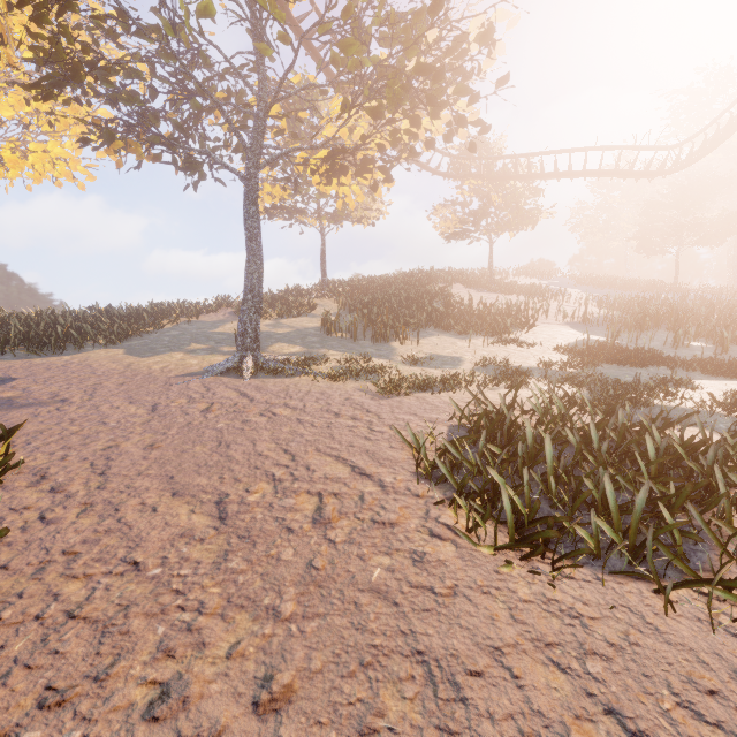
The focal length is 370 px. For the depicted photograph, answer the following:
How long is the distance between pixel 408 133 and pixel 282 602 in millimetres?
14764

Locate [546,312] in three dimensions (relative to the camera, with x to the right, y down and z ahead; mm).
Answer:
(10984, -3448, 22750)

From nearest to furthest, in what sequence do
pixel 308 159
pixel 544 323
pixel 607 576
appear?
pixel 607 576, pixel 308 159, pixel 544 323

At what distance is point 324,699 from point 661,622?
2.91 metres

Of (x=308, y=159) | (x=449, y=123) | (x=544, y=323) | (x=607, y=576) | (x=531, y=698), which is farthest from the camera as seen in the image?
(x=544, y=323)

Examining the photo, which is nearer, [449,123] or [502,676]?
[502,676]

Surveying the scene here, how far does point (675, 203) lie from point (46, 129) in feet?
172

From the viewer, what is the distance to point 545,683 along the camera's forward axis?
2660 millimetres

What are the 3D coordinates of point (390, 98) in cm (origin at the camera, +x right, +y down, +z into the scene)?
(69, -827, 1129)

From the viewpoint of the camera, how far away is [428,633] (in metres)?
3.00

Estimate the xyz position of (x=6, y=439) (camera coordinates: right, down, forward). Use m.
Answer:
(-5.27, 1.03, 5.36)

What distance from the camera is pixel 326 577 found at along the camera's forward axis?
354 cm

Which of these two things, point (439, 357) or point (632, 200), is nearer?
point (439, 357)

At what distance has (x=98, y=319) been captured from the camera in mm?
18547

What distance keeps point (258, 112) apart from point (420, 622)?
1499 cm

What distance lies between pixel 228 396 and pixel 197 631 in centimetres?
699

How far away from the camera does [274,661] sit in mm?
2725

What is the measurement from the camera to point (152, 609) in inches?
123

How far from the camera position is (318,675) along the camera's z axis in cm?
264

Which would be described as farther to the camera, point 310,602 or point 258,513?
point 258,513

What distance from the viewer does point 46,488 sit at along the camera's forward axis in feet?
16.4

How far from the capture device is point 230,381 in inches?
425

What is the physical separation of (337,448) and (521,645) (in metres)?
4.07
